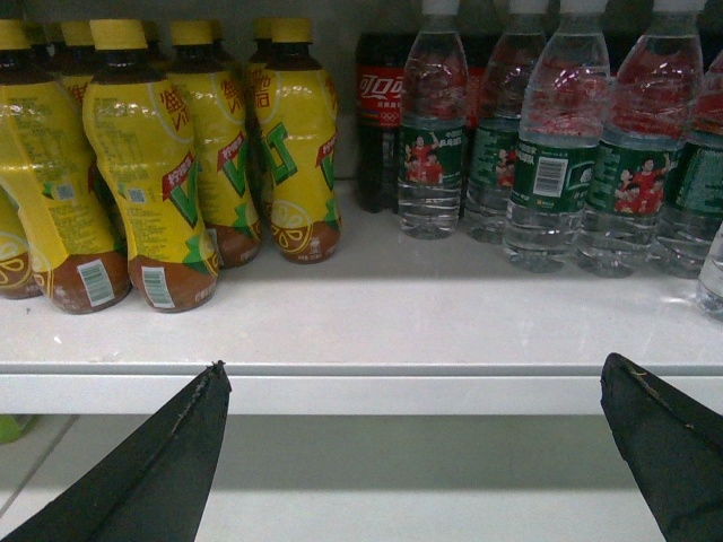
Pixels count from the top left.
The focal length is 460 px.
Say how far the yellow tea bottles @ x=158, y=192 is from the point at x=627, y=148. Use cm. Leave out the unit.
35.3
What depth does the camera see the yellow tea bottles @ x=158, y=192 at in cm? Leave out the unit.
30.9
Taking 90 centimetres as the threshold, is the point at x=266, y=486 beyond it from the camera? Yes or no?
No
